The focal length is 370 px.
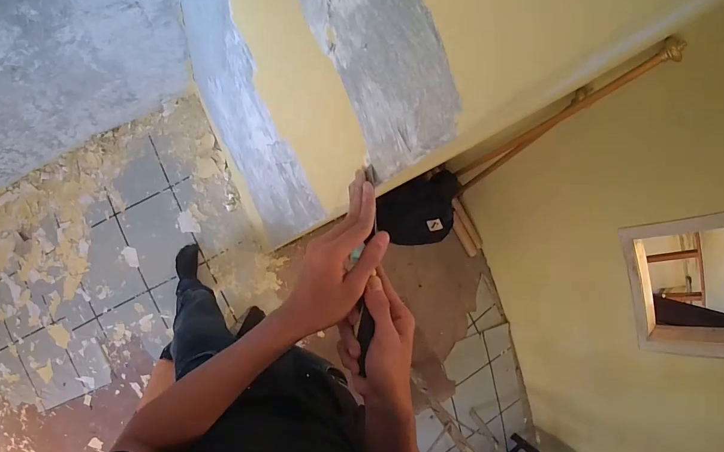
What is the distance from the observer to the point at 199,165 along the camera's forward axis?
1452mm

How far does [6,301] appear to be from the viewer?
1.059m

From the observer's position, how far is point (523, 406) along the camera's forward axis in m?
1.768

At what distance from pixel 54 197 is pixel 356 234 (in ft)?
5.146

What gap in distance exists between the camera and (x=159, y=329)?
4.285ft

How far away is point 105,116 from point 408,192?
1.296 metres

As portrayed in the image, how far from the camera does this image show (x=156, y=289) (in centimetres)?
133.3

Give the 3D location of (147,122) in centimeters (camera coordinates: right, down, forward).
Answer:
(-91.6, -46.7, 136.9)

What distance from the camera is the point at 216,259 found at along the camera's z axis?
4.695ft

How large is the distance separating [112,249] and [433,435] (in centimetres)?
174.7

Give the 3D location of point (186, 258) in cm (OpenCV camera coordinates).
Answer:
(-70.2, 13.3, 136.8)

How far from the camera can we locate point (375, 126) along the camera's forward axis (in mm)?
323

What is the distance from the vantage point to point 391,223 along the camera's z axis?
1.527 metres

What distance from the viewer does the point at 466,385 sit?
1666mm

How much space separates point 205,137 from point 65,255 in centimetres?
82.7

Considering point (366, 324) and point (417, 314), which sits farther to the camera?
point (417, 314)

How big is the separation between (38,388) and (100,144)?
120.2 centimetres

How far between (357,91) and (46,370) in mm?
1757

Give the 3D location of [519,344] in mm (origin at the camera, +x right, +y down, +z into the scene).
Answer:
(1932, 1354, 3950)
